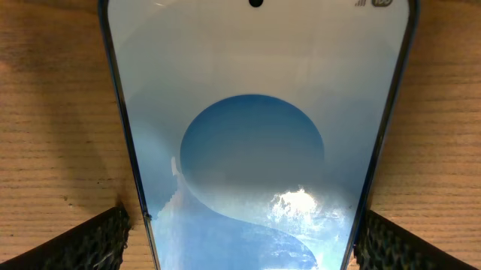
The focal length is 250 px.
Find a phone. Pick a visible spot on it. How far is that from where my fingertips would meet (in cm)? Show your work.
Where the fingertips would meet: at (239, 221), depth ≈ 9.5 cm
Phone: at (256, 79), depth ≈ 6.7 cm
Ahead = object depth - fingertip depth = 6.7 - 9.5 = -2.8 cm
Right of the fingertips ≈ 0.5 cm
Down from the fingertips ≈ -4.9 cm
Distance = sqrt(ahead^2 + right^2 + down^2) = sqrt((-2.8)^2 + 0.5^2 + (-4.9)^2) = 5.7 cm
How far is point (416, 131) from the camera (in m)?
0.078
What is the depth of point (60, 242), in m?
0.064
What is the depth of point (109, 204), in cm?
9.3
